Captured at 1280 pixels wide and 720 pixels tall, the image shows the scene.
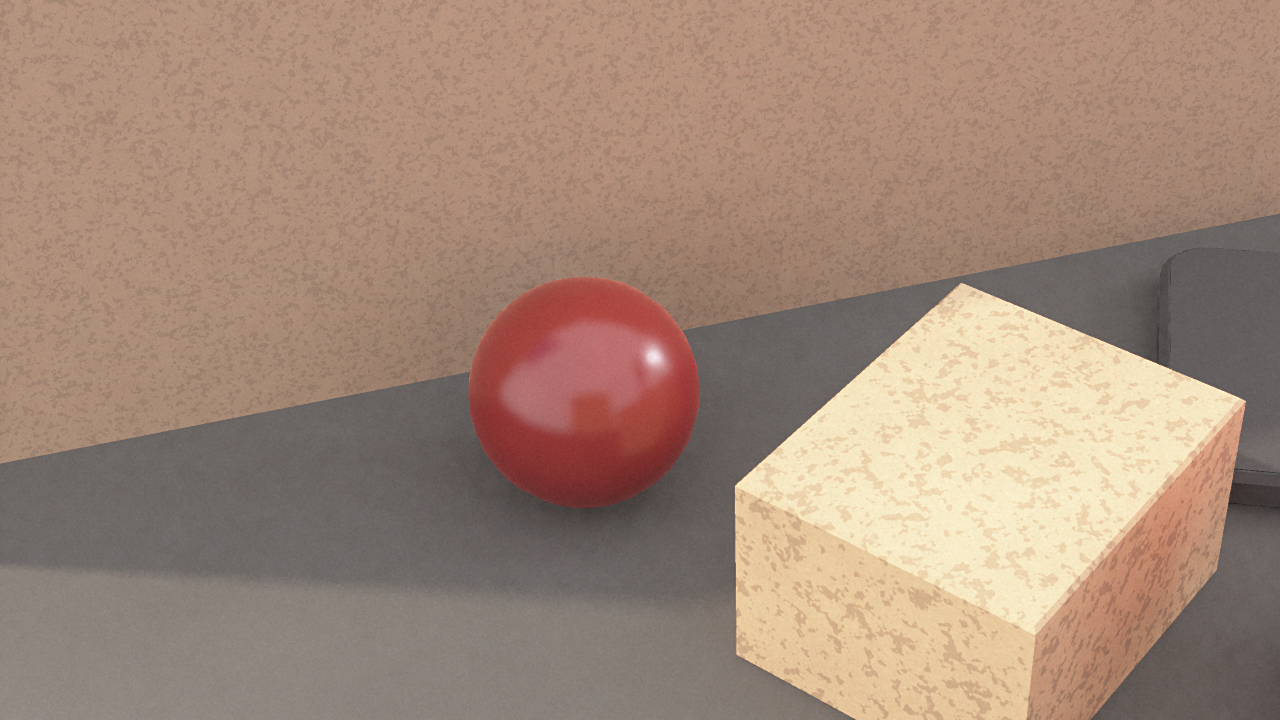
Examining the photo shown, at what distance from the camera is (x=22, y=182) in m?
0.405

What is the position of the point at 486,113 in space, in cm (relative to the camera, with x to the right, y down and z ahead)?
(-2.9, -4.6, 42.3)

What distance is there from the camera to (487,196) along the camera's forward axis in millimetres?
434

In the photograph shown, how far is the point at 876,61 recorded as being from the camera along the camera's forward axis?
0.439 m

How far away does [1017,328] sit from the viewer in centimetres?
39.7

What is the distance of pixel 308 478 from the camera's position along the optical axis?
43.5 centimetres

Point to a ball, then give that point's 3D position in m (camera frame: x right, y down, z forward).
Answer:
[583,392], at (-0.010, 0.006, 0.397)

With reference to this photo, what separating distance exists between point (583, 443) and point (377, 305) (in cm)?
6.5

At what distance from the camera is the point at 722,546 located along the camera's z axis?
1.365 feet

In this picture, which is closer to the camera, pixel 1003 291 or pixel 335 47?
pixel 335 47

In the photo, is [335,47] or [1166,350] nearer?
[335,47]

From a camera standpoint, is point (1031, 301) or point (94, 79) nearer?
point (94, 79)

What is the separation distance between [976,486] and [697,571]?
66 millimetres

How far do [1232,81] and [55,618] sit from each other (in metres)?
0.257

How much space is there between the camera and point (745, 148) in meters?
0.443

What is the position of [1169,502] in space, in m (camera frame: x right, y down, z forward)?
(0.086, 0.023, 0.369)

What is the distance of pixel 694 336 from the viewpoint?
46.5 centimetres

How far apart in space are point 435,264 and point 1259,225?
0.593 ft
